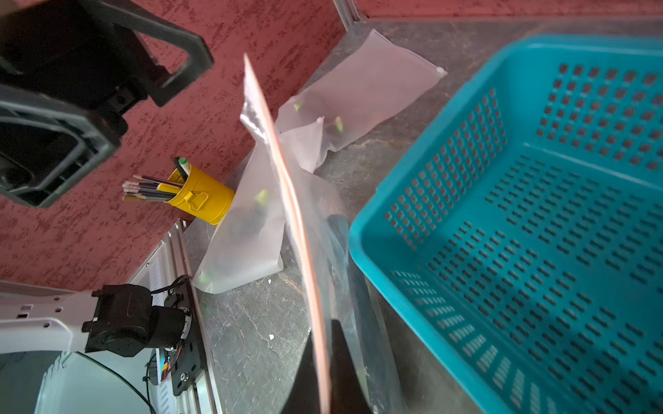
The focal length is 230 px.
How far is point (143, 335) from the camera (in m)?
0.359
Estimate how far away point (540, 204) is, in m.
0.245
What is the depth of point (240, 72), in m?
0.583
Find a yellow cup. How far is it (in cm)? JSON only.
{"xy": [201, 199], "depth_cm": 49.0}
